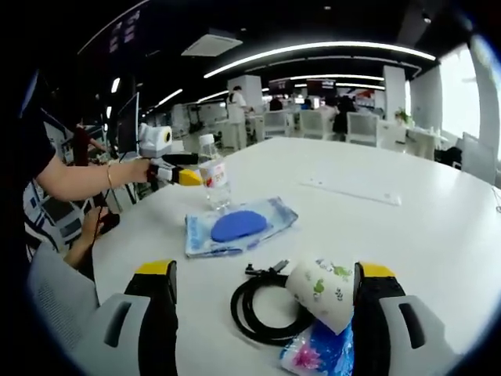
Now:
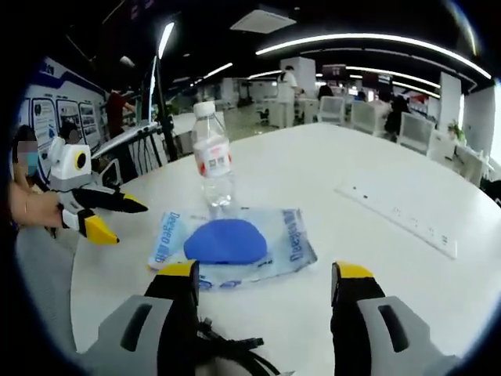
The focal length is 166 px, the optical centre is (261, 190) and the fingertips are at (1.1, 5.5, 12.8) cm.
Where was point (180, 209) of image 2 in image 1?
[195, 214]
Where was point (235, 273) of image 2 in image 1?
[253, 239]
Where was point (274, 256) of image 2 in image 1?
[273, 223]
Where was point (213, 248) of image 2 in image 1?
[233, 229]
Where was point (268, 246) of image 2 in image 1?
[267, 219]
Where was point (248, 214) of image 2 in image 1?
[246, 206]
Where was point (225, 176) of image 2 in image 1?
[224, 186]
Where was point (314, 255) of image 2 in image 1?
[296, 214]
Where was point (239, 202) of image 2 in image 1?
[235, 203]
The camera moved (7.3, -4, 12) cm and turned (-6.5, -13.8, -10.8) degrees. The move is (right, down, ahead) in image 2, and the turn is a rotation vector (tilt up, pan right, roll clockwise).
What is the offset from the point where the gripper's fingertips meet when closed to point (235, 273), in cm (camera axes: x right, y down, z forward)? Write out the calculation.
In image 1: (253, 239)
Lens distortion: too large to triangulate
Depth by eye ~ 17.0 cm
Right of the camera ~ -3.0 cm
Down from the camera ~ 9.4 cm
Offset = (right, down, depth) - fingertips = (-3.0, 9.4, 17.0) - (1.1, 5.5, 12.8) = (-4.1, 3.9, 4.2) cm
Would closing now pinch that exact spot? no
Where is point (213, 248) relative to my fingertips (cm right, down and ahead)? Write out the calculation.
In image 1: (233, 229)
Lens distortion: small
With the camera's turn undone = (233, 229) rotated by (6.5, 13.8, 10.8) degrees = (268, 207)
Parallax in x = 268 - 213 = 55 px
Pixels from centre = 268 - 261 = 7 px
Depth = (focal length * move right - pixels from centre * move ahead) / parallax = (166 * 7.3 - 7 * 12) / 55 = (1211.8 - 84) / 55 = 1127.8 / 55 = 20.5 cm
Right of the camera ~ -6.4 cm
Down from the camera ~ 7.7 cm
Offset = (right, down, depth) - fingertips = (-6.4, 7.7, 20.5) - (1.1, 5.5, 12.8) = (-7.5, 2.2, 7.7) cm
Would closing now pinch that exact spot? no
